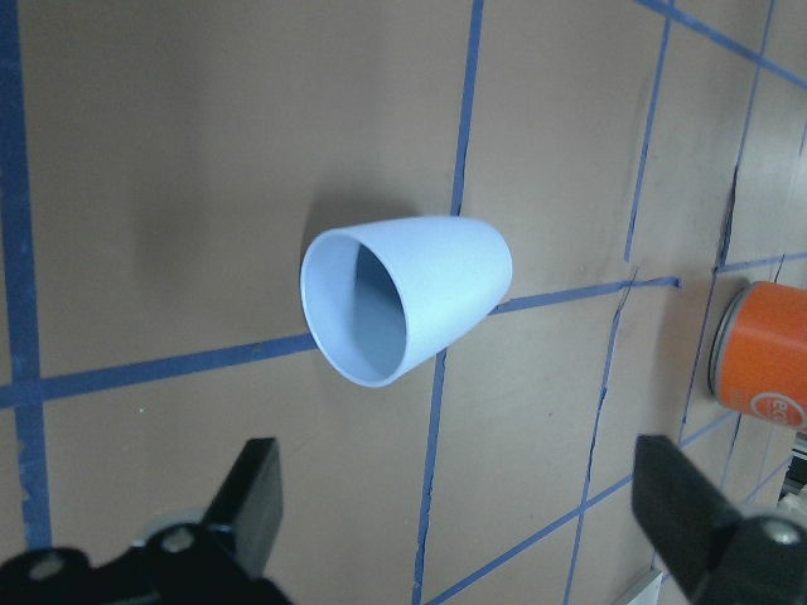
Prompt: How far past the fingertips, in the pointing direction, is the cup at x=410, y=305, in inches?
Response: about 4.2 inches

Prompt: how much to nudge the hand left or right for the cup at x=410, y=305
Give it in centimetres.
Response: left by 1.5 centimetres

